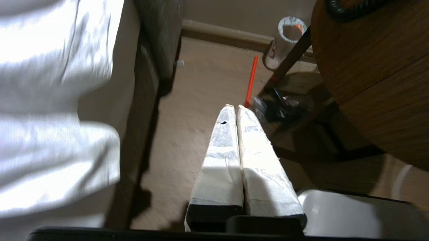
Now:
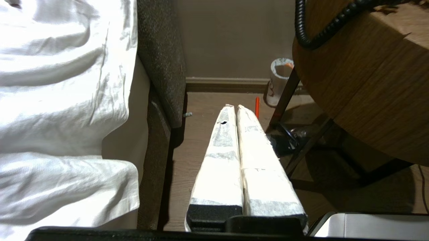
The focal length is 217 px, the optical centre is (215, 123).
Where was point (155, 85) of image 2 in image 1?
[147, 27]
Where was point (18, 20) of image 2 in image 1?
out of view
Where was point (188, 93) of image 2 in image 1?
[182, 38]
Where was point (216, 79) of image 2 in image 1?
[215, 28]
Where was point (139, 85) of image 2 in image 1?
[128, 27]
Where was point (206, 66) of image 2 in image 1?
[207, 10]
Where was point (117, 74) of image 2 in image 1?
[100, 16]
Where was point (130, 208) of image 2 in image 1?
[109, 180]
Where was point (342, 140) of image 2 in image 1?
[331, 115]
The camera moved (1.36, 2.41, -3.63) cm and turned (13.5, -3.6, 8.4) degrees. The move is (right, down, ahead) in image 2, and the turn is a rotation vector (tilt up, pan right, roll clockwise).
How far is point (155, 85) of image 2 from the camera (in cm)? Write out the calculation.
In image 1: (147, 27)
Lens distortion: small
Without the rotation = (147, 27) rotated by (-13.5, 3.6, -8.4) degrees = (157, 93)
Shift in y = 93 - 85 = 8 px, too small to triangulate
Depth ≈ 51.4 cm
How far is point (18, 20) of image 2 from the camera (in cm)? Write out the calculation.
In image 1: out of view, so can't triangulate
Depth ≈ 19.2 cm
